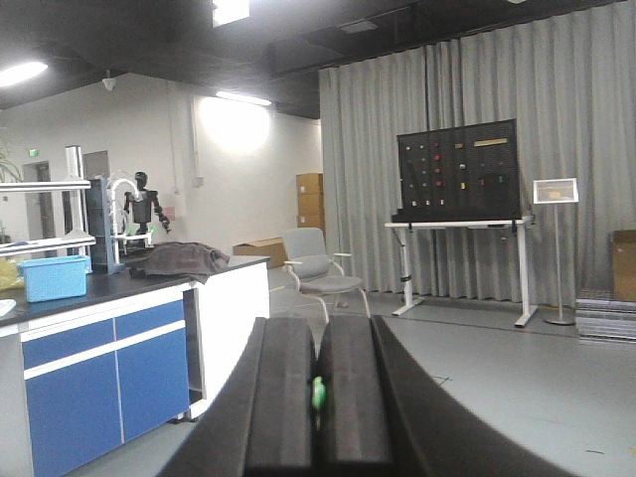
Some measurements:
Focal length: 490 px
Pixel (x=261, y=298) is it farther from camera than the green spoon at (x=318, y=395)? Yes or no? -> yes
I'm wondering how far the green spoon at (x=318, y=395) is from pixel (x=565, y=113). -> 14.4 feet
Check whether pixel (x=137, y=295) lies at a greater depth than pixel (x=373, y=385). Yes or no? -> yes
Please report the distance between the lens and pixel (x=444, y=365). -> 9.8 feet
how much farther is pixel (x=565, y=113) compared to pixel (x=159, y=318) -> 5.3 feet
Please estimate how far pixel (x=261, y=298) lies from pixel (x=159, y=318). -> 2.4 feet
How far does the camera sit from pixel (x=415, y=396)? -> 0.3 feet
